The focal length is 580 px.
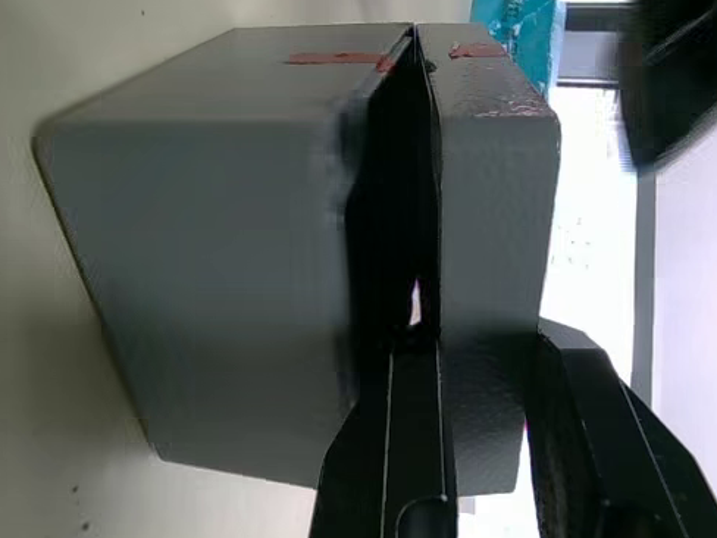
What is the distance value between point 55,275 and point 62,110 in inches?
0.94

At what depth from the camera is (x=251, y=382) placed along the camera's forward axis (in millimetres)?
93

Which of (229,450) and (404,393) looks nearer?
(404,393)

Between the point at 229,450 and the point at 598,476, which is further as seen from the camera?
the point at 229,450

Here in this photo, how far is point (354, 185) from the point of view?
0.274ft

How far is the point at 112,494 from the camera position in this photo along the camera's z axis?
10.2 cm

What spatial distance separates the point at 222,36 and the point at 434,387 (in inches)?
3.64

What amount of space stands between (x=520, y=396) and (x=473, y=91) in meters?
0.048

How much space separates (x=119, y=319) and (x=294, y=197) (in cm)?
3.7

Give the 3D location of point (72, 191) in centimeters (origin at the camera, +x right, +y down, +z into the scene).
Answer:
(-3.8, -1.0, 7.9)

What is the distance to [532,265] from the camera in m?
0.080

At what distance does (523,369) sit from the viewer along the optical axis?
8.8 centimetres

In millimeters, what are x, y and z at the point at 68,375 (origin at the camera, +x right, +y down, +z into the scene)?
(-45, 17, 90)

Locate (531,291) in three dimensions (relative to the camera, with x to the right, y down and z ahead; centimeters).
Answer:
(2.5, 0.3, 8.2)

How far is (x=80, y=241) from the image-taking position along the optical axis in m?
0.083

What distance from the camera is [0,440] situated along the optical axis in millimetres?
78

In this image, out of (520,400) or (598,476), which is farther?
(520,400)

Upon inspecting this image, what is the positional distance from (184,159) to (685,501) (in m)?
0.070

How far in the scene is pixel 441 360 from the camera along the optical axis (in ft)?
0.282

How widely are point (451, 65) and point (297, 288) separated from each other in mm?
48

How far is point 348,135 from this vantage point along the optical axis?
80 mm
